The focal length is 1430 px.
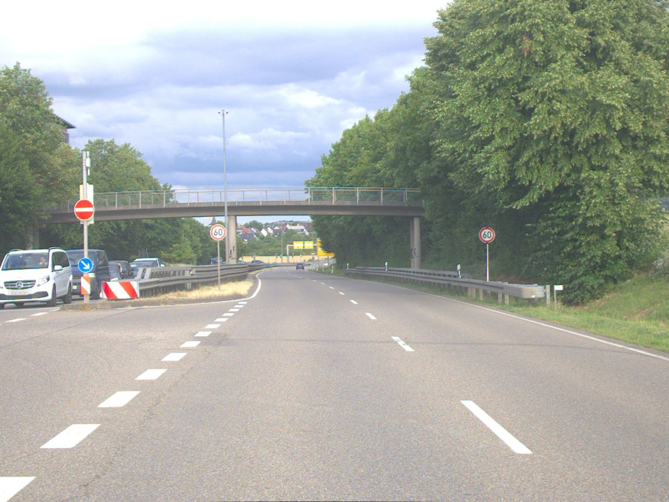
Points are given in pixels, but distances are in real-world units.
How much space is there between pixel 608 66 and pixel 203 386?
32.9 metres

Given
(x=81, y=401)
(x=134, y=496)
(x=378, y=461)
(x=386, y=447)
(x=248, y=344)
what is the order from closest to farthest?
1. (x=134, y=496)
2. (x=378, y=461)
3. (x=386, y=447)
4. (x=81, y=401)
5. (x=248, y=344)

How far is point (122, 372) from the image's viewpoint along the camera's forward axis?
60.9 feet

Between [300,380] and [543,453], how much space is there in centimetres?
642

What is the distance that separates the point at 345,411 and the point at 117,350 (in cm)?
939

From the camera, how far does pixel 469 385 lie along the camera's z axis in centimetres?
1699

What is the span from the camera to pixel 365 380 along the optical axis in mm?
17494

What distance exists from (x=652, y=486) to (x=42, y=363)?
12059 millimetres

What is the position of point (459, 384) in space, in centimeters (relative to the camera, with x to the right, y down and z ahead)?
(149, 158, 1704)

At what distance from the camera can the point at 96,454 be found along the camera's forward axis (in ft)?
36.2

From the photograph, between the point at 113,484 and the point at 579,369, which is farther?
the point at 579,369

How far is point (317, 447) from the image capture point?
1141 centimetres

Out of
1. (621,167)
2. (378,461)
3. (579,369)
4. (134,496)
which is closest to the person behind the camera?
(134,496)

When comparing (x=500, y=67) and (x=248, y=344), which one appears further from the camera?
(x=500, y=67)

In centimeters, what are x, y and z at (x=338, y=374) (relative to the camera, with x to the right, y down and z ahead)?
(5, 157, 1838)

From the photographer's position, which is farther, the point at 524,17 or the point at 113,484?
the point at 524,17

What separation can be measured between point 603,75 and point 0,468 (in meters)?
35.9

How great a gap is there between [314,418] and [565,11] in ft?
111

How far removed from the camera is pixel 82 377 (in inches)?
704

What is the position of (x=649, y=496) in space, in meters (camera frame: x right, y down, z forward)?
(2.06, 1.59, 9.40)

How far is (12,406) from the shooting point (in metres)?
14.5

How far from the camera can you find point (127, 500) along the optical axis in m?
8.96

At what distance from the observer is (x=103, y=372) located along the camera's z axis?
61.0 ft
